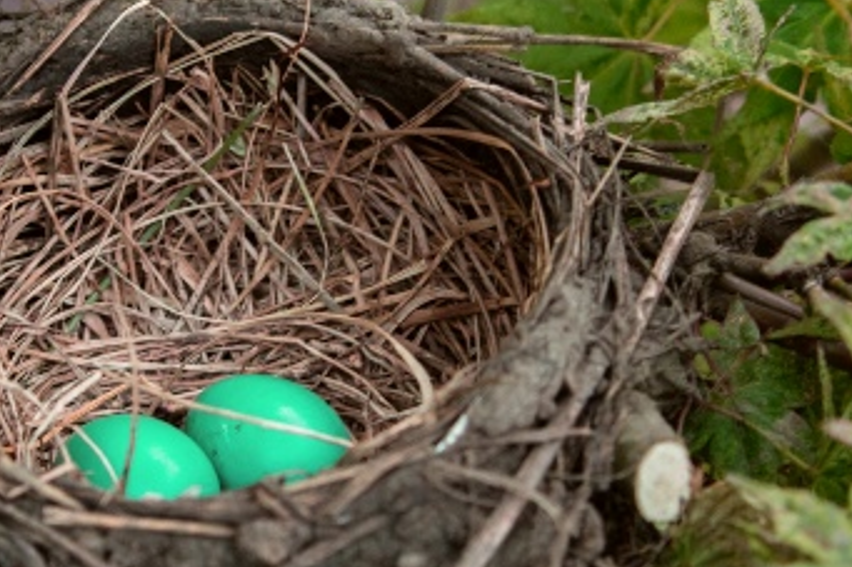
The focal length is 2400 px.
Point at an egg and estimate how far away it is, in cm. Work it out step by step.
Position in the image: (266, 430)
Endpoints: (183, 420), (351, 440)
Size in the image = √((351 − 183)² + (440 − 420)²) = 169 px
Real size ≈ 3.1 cm
Distance = focal length × real size / size in the image = 2400 × 3.1 / 169 = 44.0 cm
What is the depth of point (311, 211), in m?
0.460
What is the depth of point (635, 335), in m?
0.363
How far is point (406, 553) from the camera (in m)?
0.336
